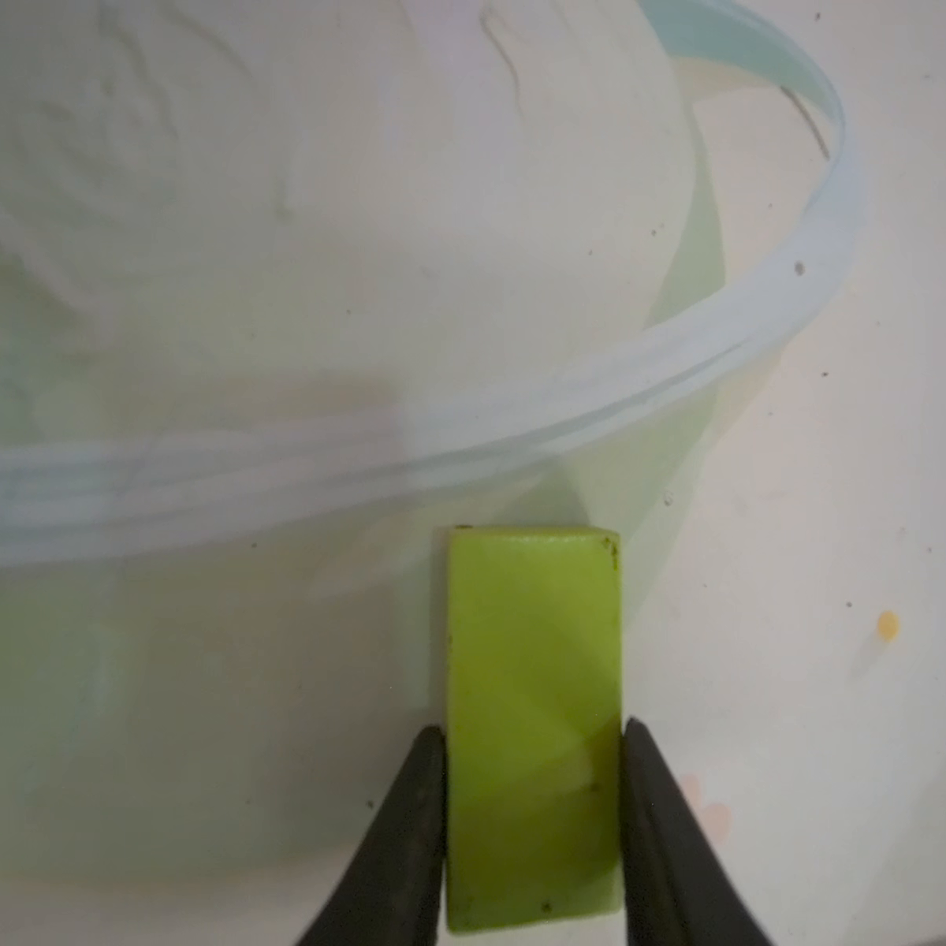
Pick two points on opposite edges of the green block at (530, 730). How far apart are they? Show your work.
True size ≈ 2.9 cm
Edges: (447, 730), (619, 730)
Size in the image = 619 − 447 = 172 px
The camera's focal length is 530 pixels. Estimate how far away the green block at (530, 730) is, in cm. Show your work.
Distance from the camera = focal length × true size ÷ size in the image = 530 × 2.9 ÷ 172 = 8.9 cm
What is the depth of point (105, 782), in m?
0.087
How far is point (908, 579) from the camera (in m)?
0.125
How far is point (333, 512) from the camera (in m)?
0.097
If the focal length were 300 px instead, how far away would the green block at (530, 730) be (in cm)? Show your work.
Distance from the camera = focal length × true size ÷ size in the image = 300 × 2.9 ÷ 172 = 5.1 cm
